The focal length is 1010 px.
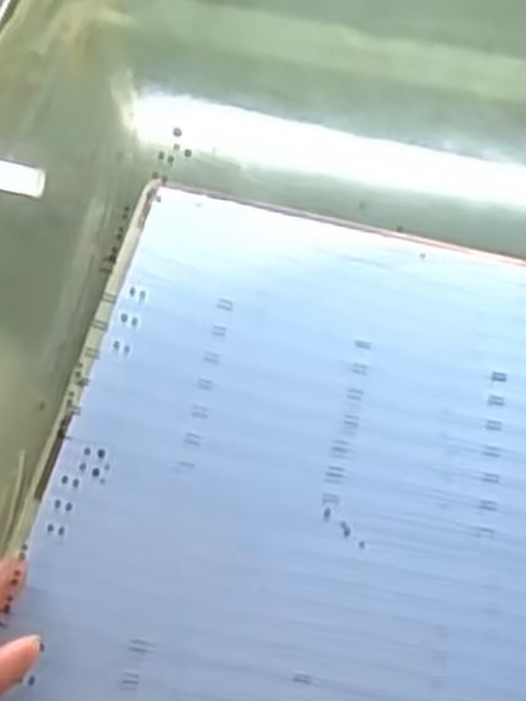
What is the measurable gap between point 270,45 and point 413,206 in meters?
0.12

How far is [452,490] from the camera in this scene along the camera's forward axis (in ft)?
1.22

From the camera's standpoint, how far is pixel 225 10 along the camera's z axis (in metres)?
0.50

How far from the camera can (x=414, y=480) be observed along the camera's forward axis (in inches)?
14.71

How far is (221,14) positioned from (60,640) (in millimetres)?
310

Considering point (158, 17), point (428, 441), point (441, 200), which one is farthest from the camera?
point (158, 17)

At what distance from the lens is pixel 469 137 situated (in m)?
0.46

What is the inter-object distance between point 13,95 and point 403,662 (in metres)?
0.30

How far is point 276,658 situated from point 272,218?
174mm

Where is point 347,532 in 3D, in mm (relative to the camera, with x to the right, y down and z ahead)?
(31, 66, 366)

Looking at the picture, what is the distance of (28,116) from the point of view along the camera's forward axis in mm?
464

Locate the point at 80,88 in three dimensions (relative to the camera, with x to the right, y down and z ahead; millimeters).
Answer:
(-85, -122, 470)

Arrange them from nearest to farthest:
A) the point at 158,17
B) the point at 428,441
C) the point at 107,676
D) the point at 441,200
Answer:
the point at 107,676 → the point at 428,441 → the point at 441,200 → the point at 158,17

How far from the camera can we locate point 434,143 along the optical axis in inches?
17.96

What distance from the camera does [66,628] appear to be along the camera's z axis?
0.35m

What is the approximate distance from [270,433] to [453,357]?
8.0 centimetres

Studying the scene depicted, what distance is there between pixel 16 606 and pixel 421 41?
1.065 feet

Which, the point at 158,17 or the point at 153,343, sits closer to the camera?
the point at 153,343

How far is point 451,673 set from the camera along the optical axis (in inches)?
13.40

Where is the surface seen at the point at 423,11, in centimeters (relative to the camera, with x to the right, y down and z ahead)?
(8.0, -17.0, 50.1)

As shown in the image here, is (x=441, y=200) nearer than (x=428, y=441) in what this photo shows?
No

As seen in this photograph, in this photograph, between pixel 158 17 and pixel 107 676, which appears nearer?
pixel 107 676

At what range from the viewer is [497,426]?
0.39 metres
